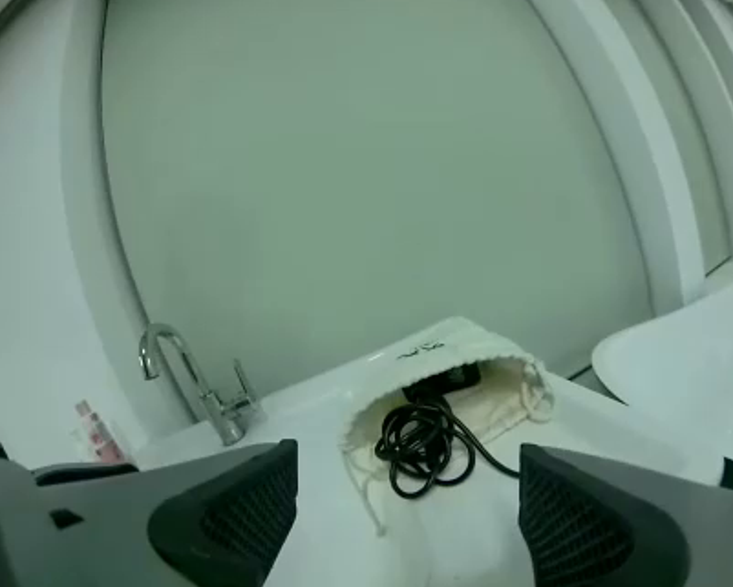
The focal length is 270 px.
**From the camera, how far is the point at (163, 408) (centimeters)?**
63.8 centimetres

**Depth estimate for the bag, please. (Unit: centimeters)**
26.9 centimetres

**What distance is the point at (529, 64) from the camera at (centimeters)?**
68.1 centimetres

